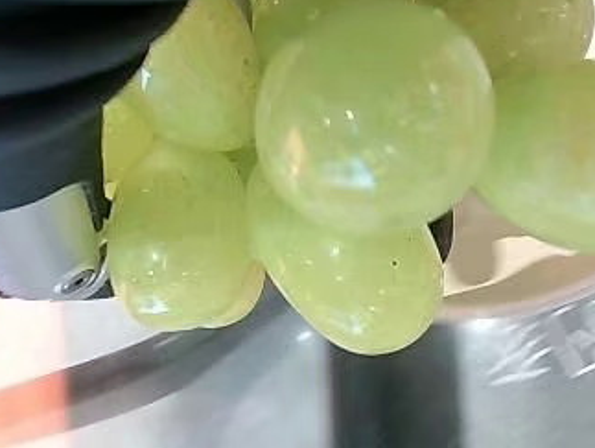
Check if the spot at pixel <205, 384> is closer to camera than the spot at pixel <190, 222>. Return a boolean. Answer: False
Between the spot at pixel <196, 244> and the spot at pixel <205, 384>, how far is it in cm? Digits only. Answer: 25.1
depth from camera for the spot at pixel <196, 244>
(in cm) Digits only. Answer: 10.3
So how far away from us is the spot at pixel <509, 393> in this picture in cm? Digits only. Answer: 23.9
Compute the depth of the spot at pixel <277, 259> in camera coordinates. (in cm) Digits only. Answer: 10.2
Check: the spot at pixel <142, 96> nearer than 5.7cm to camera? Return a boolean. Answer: False
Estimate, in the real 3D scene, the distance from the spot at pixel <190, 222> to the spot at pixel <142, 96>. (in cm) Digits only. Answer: 2.3
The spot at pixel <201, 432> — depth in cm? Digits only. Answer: 33.9
